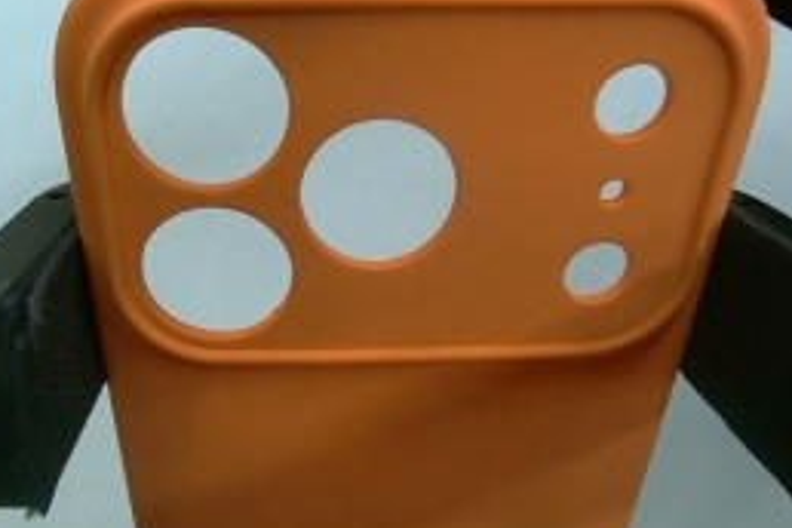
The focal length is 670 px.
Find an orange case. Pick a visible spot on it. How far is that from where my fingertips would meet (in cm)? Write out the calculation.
Where the fingertips would meet: pixel (375, 214), depth ~ 11.2 cm
Orange case: pixel (412, 428), depth ~ 8.0 cm
Forward = object depth - fingertip depth = 8.0 - 11.2 = -3.2 cm
Right of the fingertips ~ 0.2 cm
Down from the fingertips ~ 2.5 cm
Straight-line distance = sqrt(forward**2 + right**2 + down**2) = sqrt((-3.2)**2 + 0.2**2 + 2.5**2) = 4.1 cm
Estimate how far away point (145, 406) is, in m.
0.082
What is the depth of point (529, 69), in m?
0.065
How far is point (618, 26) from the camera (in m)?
0.063
